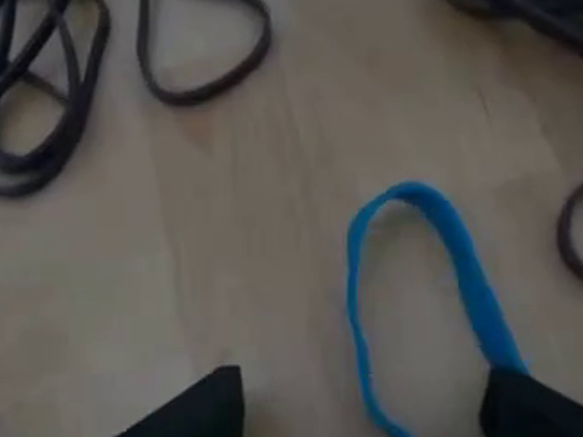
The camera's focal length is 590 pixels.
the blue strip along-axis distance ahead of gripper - 2.3 centimeters
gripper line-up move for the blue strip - right: 1.2 centimeters, then up: 3.3 centimeters
